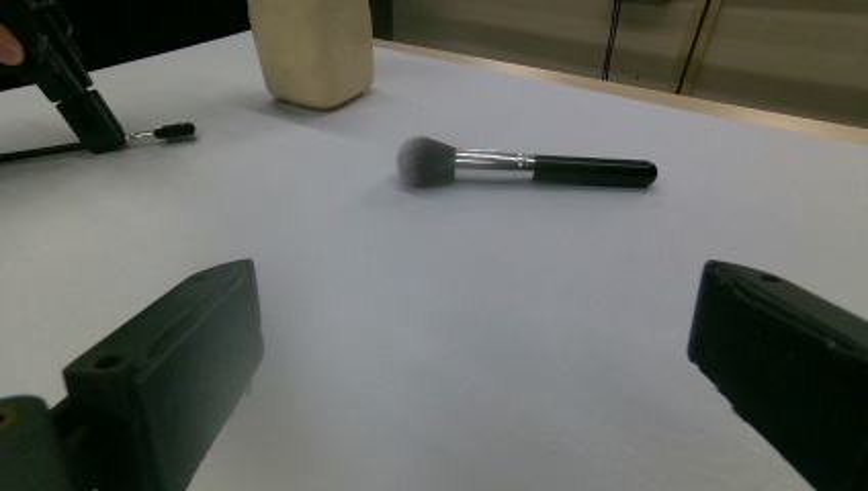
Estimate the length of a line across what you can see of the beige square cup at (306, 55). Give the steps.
Real size ≈ 9.5 cm
Endpoints: (258, 55), (371, 55)
Size in pixels = 371 − 258 = 113 px
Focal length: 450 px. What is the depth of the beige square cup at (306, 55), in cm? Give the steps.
Depth = focal length × real size / size in pixels = 450 × 9.5 / 113 = 37.8 cm
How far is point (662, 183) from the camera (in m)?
0.29
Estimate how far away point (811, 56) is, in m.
1.15
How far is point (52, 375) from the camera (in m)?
0.18
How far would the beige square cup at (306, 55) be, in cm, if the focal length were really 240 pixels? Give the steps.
Depth = focal length × real size / size in pixels = 240 × 9.5 / 113 = 20.2 cm
